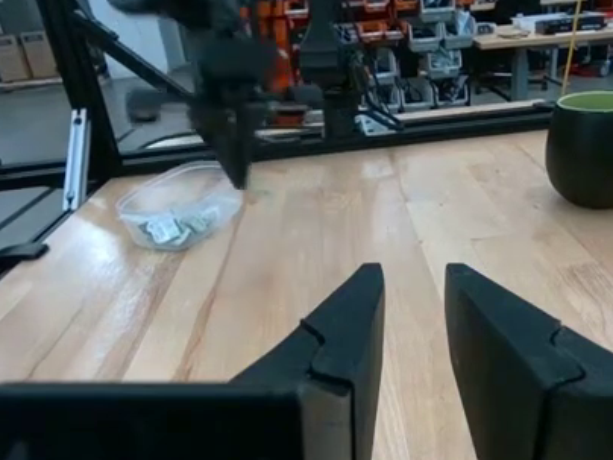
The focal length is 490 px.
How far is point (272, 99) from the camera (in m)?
0.475
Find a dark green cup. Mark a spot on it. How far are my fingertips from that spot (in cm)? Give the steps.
Where the fingertips would meet: pixel (410, 283), depth ~ 10.9 cm
Dark green cup: pixel (601, 148), depth ~ 46.1 cm
Ahead = object depth - fingertip depth = 46.1 - 10.9 = 35.2 cm
Right of the fingertips ~ 21.4 cm
Down from the fingertips ~ -6.7 cm
Distance = sqrt(ahead**2 + right**2 + down**2) = sqrt(35.2**2 + 21.4**2 + (-6.7)**2) = 41.7 cm
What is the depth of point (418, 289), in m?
0.404
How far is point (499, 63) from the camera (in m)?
3.261
